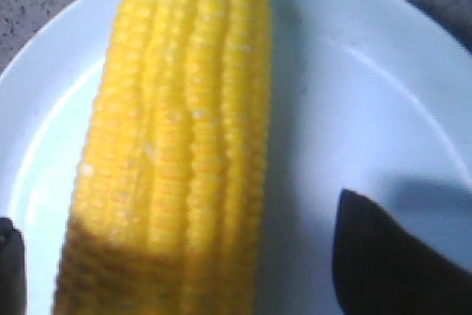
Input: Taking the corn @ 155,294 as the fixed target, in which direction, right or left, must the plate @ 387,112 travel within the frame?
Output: left
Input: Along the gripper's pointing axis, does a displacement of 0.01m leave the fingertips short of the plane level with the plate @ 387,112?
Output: yes
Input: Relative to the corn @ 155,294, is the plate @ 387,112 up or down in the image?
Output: up
